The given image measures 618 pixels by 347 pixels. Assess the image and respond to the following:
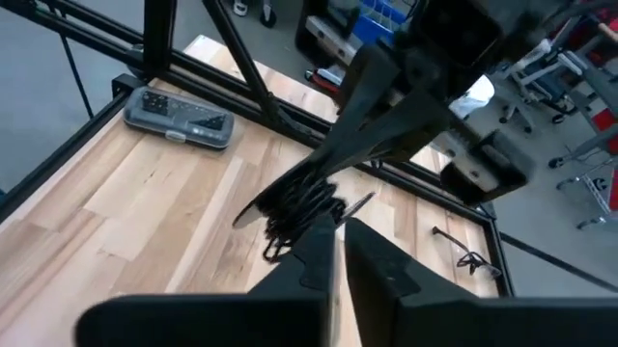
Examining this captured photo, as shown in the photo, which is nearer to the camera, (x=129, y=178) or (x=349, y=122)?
(x=349, y=122)

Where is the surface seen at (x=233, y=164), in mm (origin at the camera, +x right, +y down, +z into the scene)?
(-124, -17, 501)

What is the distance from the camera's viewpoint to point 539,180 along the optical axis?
2.624 m

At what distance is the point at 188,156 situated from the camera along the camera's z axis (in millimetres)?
476

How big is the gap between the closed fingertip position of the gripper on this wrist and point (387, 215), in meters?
0.486

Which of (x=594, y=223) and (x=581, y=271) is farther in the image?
(x=594, y=223)

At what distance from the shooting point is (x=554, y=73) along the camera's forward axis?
2931mm

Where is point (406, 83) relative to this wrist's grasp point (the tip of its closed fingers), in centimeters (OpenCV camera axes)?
(4.4, -7.1, 6.9)

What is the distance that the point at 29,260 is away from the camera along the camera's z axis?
12.69 inches

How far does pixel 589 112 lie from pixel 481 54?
12.780ft

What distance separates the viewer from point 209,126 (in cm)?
48.7

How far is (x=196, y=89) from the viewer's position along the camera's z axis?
54.6cm

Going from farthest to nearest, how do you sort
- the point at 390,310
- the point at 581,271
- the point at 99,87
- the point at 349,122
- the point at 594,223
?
the point at 594,223, the point at 581,271, the point at 99,87, the point at 349,122, the point at 390,310

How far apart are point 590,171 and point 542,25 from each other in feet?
11.592

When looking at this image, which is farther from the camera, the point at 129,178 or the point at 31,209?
the point at 129,178

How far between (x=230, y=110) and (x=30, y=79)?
1.245m

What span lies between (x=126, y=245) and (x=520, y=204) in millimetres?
2610

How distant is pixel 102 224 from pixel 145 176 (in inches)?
3.27

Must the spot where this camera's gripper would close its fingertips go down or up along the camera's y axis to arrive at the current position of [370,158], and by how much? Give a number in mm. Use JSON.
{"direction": "up", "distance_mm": 28}

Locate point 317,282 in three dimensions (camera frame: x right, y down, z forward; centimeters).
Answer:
(0.1, 2.1, 6.2)

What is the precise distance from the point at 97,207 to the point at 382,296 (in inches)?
16.47

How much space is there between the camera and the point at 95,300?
0.325 m

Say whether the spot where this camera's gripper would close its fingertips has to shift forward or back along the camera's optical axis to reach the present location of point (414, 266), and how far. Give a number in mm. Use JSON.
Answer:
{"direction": "back", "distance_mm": 39}

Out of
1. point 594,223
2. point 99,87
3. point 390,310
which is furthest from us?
point 594,223

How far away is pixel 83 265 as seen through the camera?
1.111 ft

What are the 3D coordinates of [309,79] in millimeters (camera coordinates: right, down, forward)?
(-7, -634, 2071)

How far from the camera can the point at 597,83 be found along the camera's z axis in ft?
9.117
